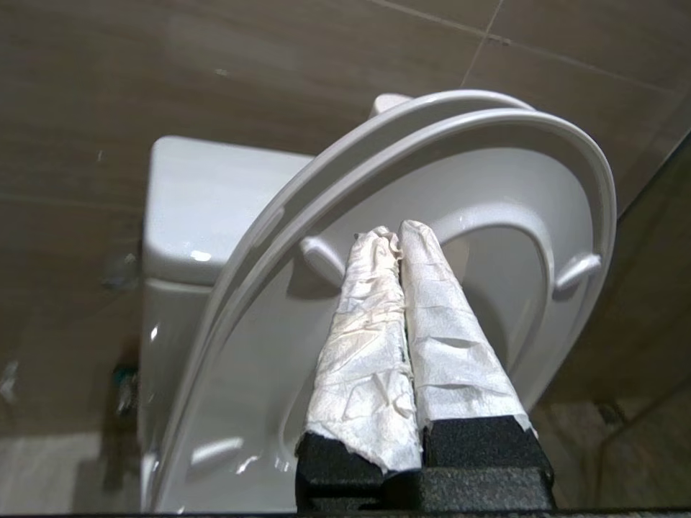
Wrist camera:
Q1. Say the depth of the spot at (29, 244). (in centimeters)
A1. The depth is 58.2 centimeters.

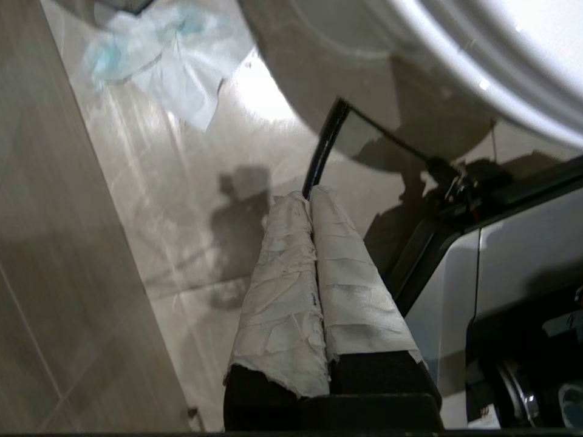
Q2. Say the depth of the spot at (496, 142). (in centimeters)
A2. The depth is 63.9 centimeters.

